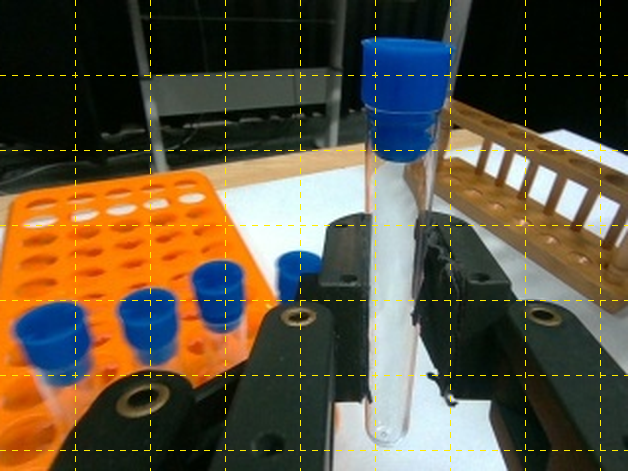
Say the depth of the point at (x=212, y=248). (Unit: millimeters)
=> The image puts the point at (x=212, y=248) at a depth of 265 millimeters.
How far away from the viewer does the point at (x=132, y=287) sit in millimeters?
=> The camera sees the point at (x=132, y=287) at a depth of 232 millimeters.
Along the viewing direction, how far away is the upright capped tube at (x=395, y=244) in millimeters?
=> The range from the camera to the upright capped tube at (x=395, y=244) is 78 millimeters.
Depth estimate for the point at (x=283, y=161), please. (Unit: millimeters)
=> Seen from the camera, the point at (x=283, y=161) lies at a depth of 525 millimeters.
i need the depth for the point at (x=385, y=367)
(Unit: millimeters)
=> The depth of the point at (x=385, y=367) is 92 millimeters.
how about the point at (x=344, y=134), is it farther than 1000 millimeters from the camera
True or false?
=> true
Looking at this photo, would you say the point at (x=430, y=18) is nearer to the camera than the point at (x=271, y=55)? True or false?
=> false
